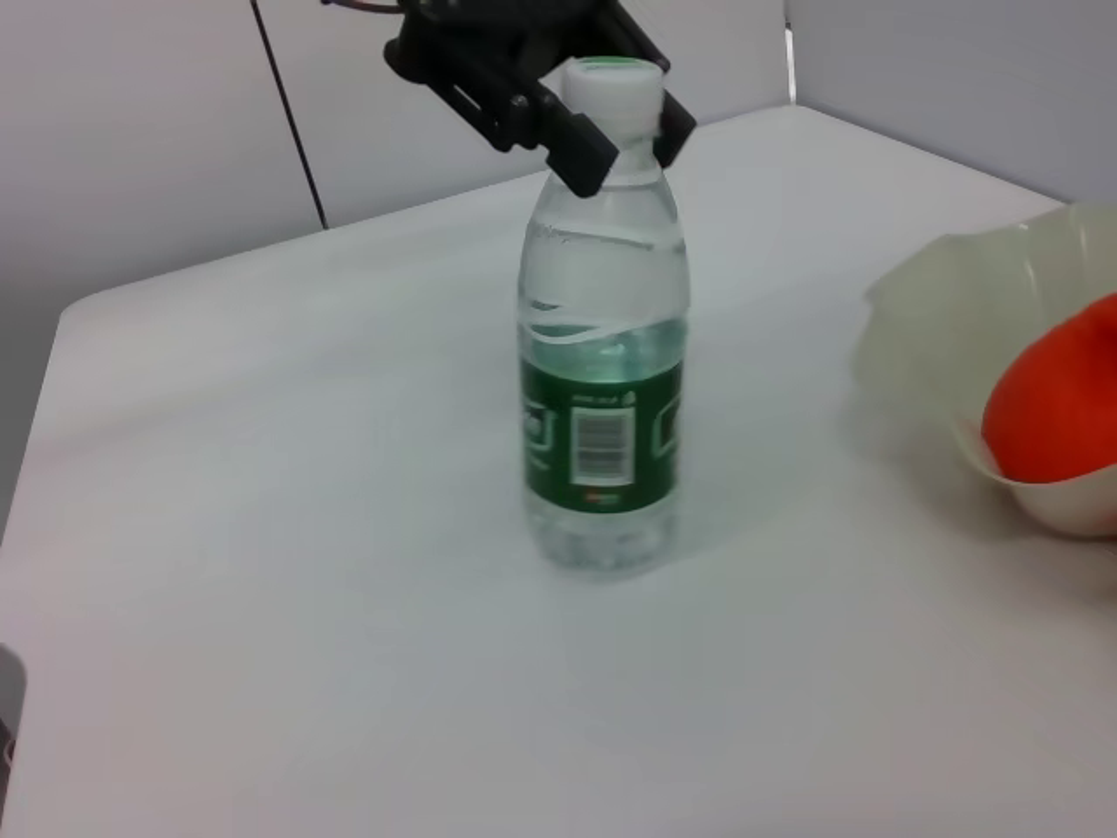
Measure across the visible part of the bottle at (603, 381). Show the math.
Real size ≈ 18.9 cm
Opposite edges: (603, 58), (603, 573)
Size in the image = 573 - 58 = 515 px
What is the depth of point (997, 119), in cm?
66.0
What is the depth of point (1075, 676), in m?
0.325
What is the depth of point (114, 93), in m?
0.742
